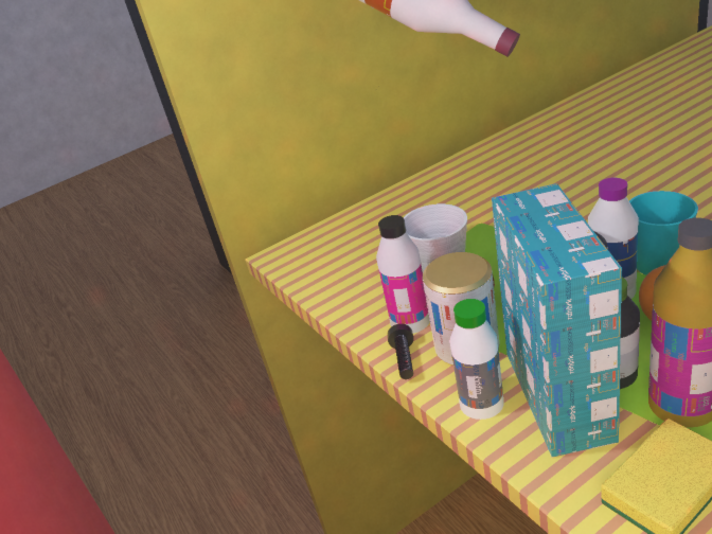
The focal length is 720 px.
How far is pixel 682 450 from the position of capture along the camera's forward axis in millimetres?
619

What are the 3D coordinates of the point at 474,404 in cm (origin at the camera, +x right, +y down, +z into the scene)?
(11.9, 13.8, 71.7)

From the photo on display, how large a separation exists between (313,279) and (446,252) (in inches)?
8.21

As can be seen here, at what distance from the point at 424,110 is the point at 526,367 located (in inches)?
24.85

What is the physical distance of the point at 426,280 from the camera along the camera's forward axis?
29.80 inches

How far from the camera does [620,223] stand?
0.77m

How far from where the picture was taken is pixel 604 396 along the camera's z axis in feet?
2.08

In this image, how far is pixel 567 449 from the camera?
2.185 feet

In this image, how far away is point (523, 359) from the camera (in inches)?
27.59

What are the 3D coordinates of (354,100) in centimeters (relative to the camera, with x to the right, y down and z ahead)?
(-0.2, -26.3, 112.6)

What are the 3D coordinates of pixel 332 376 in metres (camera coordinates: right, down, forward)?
(-0.044, 0.204, 1.330)

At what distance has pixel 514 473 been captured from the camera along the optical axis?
665 millimetres

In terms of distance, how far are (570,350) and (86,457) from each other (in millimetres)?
1782

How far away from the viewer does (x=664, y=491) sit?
0.59 metres

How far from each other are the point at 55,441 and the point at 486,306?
2.092 ft

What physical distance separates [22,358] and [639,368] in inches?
90.09

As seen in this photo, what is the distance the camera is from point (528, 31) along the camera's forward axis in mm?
1273
